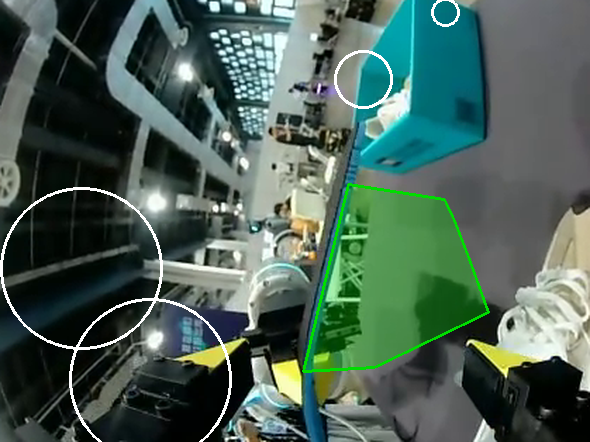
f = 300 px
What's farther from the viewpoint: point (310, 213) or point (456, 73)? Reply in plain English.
Of the two, point (310, 213) and point (456, 73), the farther is point (310, 213).
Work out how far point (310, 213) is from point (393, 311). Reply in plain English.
In the real scene, point (310, 213) and point (393, 311) are separated by 2.359 meters, point to point.
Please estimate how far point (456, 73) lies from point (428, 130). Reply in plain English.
The distance of point (456, 73) from point (428, 130) is about 0.115 meters.
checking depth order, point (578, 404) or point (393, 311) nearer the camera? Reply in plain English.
Comparing how far point (578, 404) and point (393, 311) are from the camera, the nearer is point (578, 404).
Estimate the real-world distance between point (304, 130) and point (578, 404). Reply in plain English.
Point (304, 130) and point (578, 404) are 6.628 meters apart.
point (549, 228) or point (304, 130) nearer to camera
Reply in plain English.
Between point (549, 228) and point (304, 130), the one that comes first in depth is point (549, 228).
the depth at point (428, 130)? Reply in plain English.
Point (428, 130) is at a depth of 0.413 meters.
